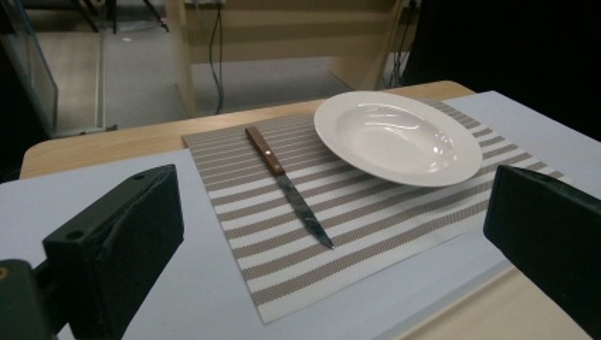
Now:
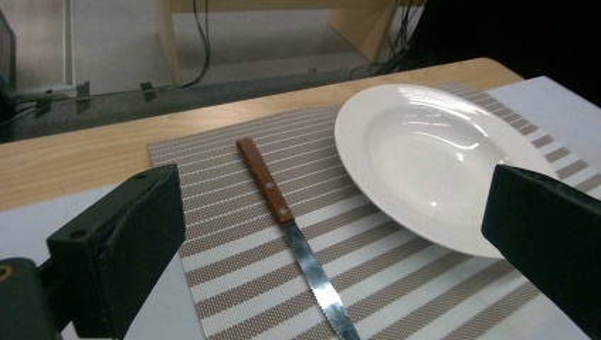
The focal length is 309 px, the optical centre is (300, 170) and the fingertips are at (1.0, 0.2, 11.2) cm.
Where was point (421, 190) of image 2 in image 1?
[381, 157]
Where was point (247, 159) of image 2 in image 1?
[252, 139]
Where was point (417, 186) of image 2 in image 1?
[378, 155]
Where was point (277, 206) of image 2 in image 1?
[273, 164]
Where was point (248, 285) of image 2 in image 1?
[252, 207]
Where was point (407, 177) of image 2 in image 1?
[370, 151]
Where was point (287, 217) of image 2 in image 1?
[279, 169]
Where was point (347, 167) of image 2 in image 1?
[324, 141]
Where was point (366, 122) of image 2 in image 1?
[338, 115]
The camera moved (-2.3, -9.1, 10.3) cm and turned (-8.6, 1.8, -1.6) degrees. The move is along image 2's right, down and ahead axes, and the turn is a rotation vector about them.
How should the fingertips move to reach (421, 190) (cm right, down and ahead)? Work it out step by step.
In image 1: (381, 157)
Lens distortion: small
With the camera's turn undone = (381, 157) rotated by (8.6, -1.8, 1.6) degrees = (373, 112)
Disparity in y = 112 − 190 = -78 px
Pixels from centre = 112 − 170 = -58 px
Depth = (focal length × move down − pixels from centre × move ahead) ÷ disparity = (309 × (-9.1) − (-58) × 10.3) ÷ (-78) = (-2811.9 − (-597.4)) ÷ (-78) = -2214.5 ÷ (-78) = 28.4 cm
Right of the camera = (x − centre x) × depth ÷ focal length = (421 − 300) × 28.4 ÷ 309 = 11.1 cm
Down from the camera = (y − centre y) × depth ÷ focal length = (190 − 170) × 28.4 ÷ 309 = 1.8 cm
Offset = (right, down, depth) − fingertips = (11.1, 1.8, 28.4) − (1.0, 0.2, 11.2) = (10.1, 1.6, 17.2) cm
Would closing now pinch that exact spot? no
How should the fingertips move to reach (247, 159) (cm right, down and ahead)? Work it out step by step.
In image 1: (252, 139)
Lens distortion: small
With the camera's turn undone = (252, 139) rotated by (8.6, -1.8, 1.6) degrees = (242, 89)
Disparity in y = 89 − 159 = -70 px
Pixels from centre = 89 − 170 = -81 px
Depth = (focal length × move down − pixels from centre × move ahead) ÷ disparity = (309 × (-9.1) − (-81) × 10.3) ÷ (-70) = (-2811.9 − (-834.3)) ÷ (-70) = -1977.6 ÷ (-70) = 28.3 cm
Right of the camera = (x − centre x) × depth ÷ focal length = (247 − 300) × 28.3 ÷ 309 = -4.9 cm
Down from the camera = (y − centre y) × depth ÷ focal length = (159 − 170) × 28.3 ÷ 309 = -1.0 cm
Offset = (right, down, depth) − fingertips = (-4.9, -1.0, 28.3) − (1.0, 0.2, 11.2) = (-5.9, -1.2, 17.1) cm
Would closing now pinch that exact spot? no
